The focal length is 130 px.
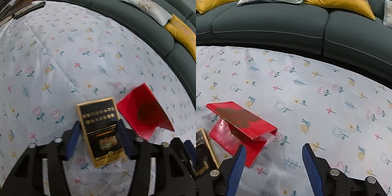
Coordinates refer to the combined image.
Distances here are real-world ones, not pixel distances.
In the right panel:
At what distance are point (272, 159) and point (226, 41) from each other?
2.715 feet

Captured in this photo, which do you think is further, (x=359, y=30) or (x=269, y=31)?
(x=269, y=31)

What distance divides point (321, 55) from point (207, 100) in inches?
24.38

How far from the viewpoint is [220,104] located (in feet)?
0.57

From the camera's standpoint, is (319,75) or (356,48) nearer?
(319,75)

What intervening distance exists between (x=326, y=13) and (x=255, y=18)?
38.3cm

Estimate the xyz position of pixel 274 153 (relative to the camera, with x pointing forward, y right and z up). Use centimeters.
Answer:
(16.4, -2.5, -7.4)

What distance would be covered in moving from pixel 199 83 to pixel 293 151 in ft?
0.79

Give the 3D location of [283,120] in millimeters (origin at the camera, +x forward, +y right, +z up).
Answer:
(193, -15, -33)

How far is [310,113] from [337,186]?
143 mm

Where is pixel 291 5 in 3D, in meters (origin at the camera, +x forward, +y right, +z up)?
(0.612, 0.008, 0.528)

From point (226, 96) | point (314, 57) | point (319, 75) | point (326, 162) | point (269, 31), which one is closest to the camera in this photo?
point (326, 162)

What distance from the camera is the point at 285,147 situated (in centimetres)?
16.9

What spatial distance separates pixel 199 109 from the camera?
0.20m

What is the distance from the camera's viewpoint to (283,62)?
26.7cm

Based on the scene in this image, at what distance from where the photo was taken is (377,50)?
20.41 inches

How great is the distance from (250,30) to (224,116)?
0.65 metres

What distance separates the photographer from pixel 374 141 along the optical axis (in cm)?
17.7

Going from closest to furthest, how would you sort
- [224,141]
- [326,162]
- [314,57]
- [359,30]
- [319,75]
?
[326,162] → [224,141] → [319,75] → [359,30] → [314,57]

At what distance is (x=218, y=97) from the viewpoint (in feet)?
0.70

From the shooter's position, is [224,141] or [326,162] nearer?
[326,162]

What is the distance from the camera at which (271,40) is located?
66.1 cm

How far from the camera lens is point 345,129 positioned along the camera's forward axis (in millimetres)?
188
